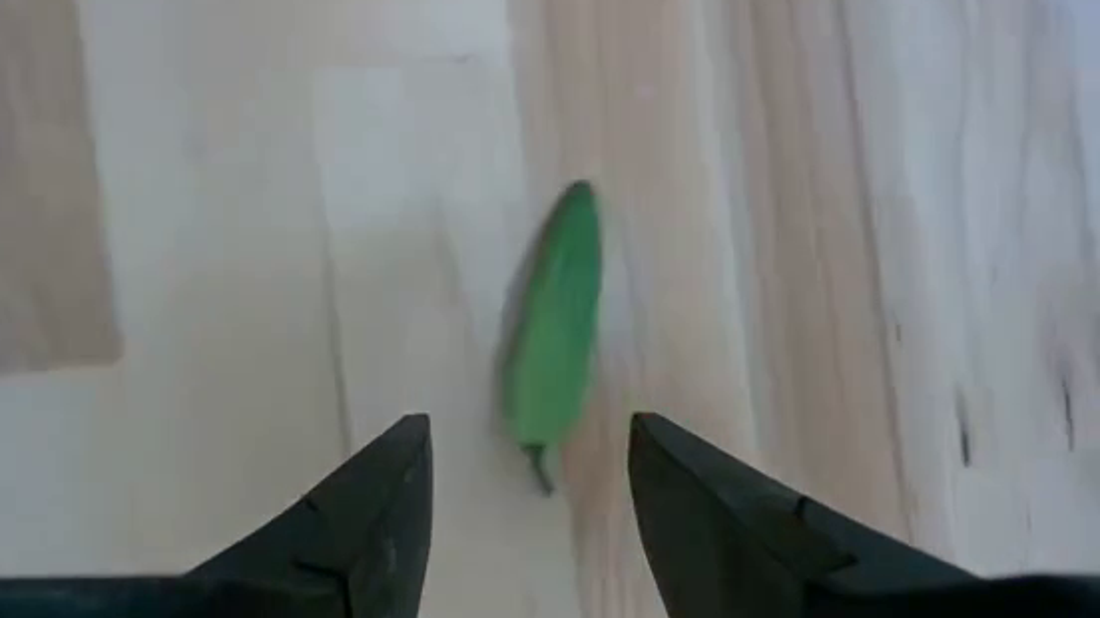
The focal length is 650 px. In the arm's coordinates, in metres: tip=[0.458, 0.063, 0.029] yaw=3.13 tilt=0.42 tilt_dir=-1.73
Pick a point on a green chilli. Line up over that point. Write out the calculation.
Green chilli: at (552, 331)
Where the gripper would land: (517, 434)
Error right in the image: about 0.007 m
Error up in the image: about 0.020 m
Image right, in the arm's axes = (cos(yaw), sin(yaw)) = (cos(3.13), sin(3.13)) = (-1.000, 0.012)
Image up, in the arm's axes = (-sin(yaw), cos(yaw)) = (-0.012, -1.000)
Move = error right * image right + error up * image up = 0.007 * (-1.000, 0.012) + 0.020 * (-0.012, -1.000) = (-0.007, -0.020) m
Goal = tip + move = (0.458, 0.063) + (-0.007, -0.020) = (0.451, 0.043) m
Length of the move = sqrt((-0.007)^2 + (-0.020)^2) = 0.021 m
Already lined up (within 0.02 m)? 0.021 >= 0.02, so no
